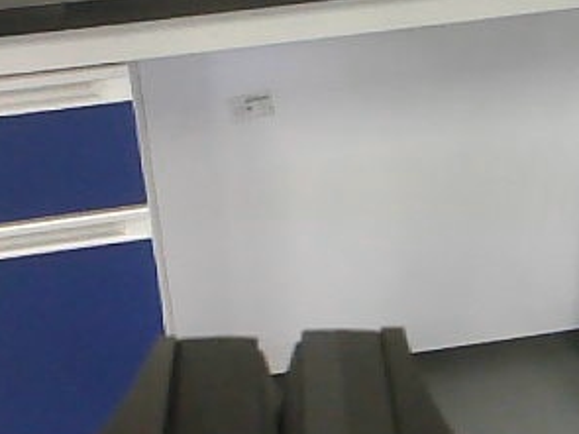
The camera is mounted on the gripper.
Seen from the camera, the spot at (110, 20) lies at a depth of 810 mm.
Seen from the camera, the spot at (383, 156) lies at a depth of 1352 mm.
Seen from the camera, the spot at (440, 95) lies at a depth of 1320 mm.
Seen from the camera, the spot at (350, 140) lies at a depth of 1331 mm.
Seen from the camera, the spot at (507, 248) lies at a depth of 1471 mm.
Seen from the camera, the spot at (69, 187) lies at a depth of 902 mm.
